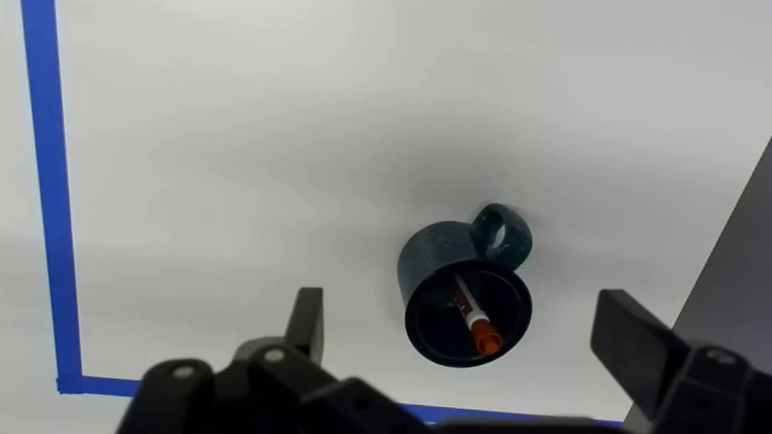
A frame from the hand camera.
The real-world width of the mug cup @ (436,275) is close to 9.3 cm.
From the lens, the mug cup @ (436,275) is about 38.8 cm away.
